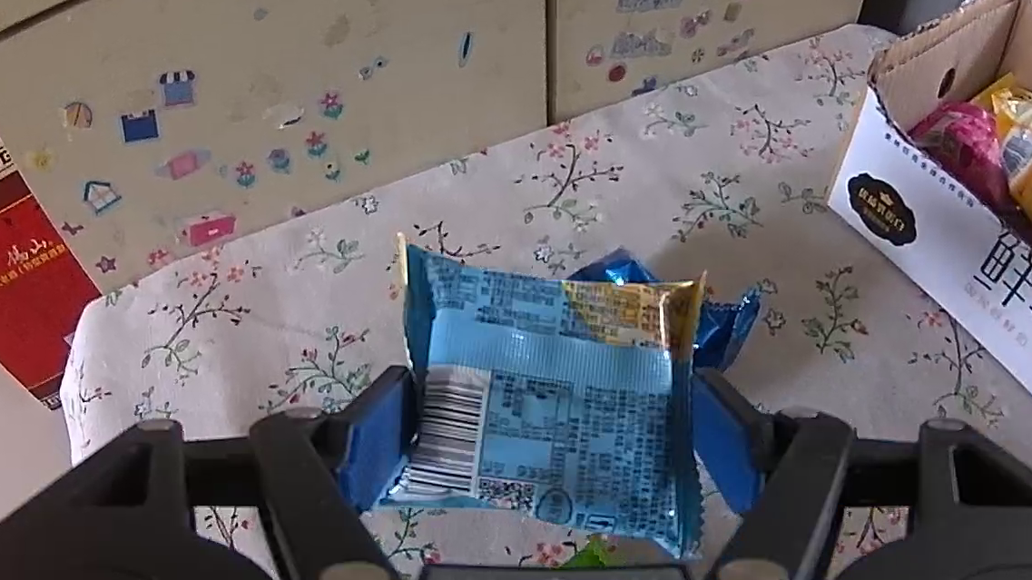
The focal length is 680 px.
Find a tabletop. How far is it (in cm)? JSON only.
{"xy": [272, 302], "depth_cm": 29.0}
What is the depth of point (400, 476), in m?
0.127
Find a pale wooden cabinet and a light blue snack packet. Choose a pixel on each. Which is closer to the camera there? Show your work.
Pale wooden cabinet: pixel (345, 39), depth ≈ 27.7 cm
Light blue snack packet: pixel (549, 384), depth ≈ 14.0 cm
Comparison: 14.0 < 27.7
Closer to the camera: light blue snack packet
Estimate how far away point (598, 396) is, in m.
0.141
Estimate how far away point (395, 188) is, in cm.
34.0
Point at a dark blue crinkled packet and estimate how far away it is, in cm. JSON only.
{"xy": [722, 329], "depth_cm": 23.6}
